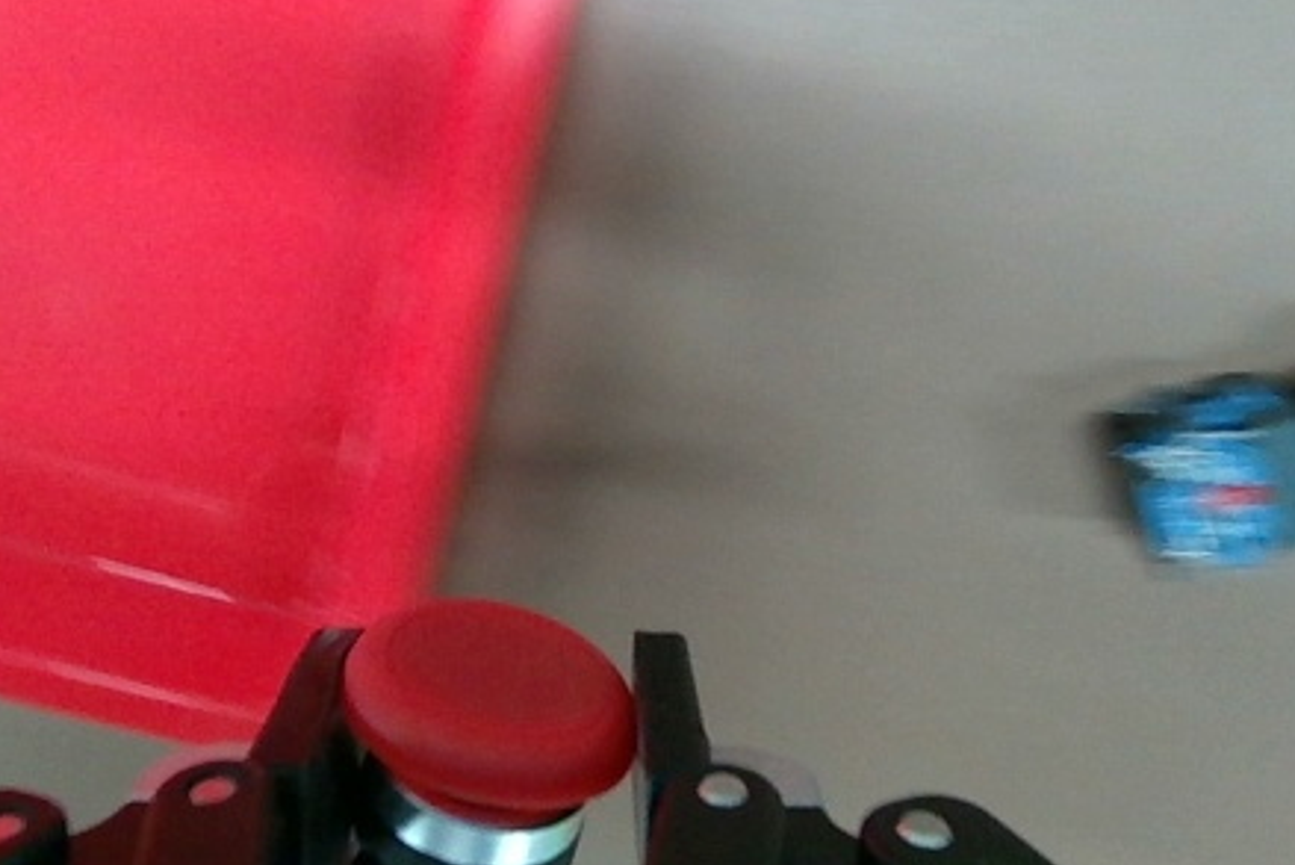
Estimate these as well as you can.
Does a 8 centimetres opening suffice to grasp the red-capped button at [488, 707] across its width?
Yep
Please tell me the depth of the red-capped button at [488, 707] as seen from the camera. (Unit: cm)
13.6 centimetres
